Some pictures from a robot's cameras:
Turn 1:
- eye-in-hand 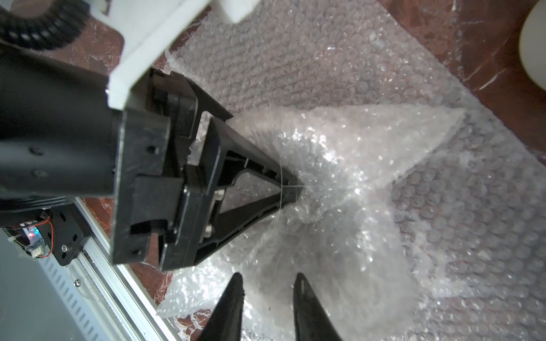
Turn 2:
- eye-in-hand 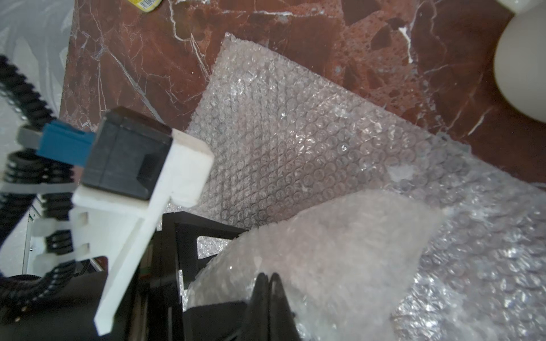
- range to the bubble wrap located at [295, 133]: 18.3 cm.
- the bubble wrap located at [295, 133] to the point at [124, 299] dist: 16.2 cm.
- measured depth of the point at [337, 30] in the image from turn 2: 16.4 cm.
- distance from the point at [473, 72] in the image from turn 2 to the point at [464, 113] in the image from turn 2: 2.6 cm.
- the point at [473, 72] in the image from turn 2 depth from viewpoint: 13.1 cm.
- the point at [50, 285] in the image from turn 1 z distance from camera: 29.0 cm.
